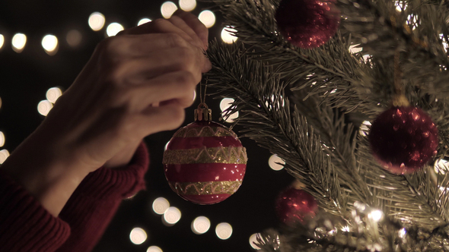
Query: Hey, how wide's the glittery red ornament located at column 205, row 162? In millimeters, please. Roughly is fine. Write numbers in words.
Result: sixty-two millimetres
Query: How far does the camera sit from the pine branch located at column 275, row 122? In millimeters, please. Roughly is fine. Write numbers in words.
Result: three hundred eight millimetres
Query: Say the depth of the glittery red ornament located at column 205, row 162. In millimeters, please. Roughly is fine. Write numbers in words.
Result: three hundred thirty-six millimetres
